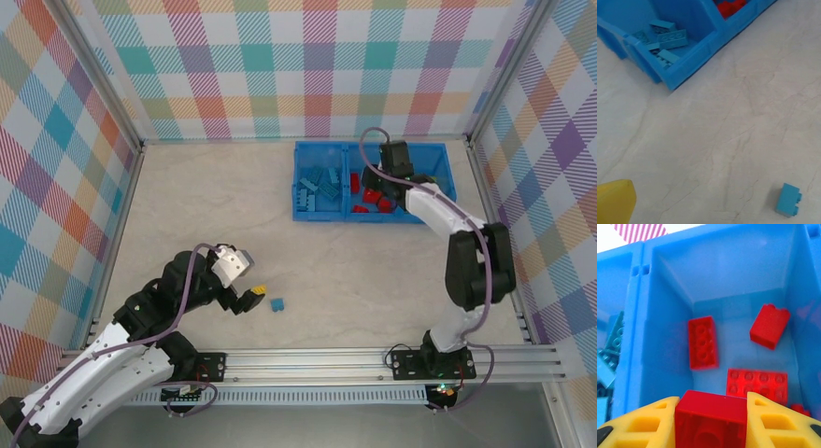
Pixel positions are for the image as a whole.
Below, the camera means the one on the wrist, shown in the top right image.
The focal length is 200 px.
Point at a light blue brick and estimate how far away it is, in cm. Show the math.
Location: (788, 199)
Edges: (784, 215), (794, 186)
Size in pixels = sqrt((794 - 784)^2 + (215 - 186)^2) = 31 px
Actual size ≈ 3.5 cm
Distance = focal length * actual size / size in pixels = 200 * 3.5 / 31 = 22.6 cm
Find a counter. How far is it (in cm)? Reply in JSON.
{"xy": [776, 94], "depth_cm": 35.1}
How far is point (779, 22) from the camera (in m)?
0.456
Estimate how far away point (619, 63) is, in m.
0.451
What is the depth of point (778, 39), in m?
0.427
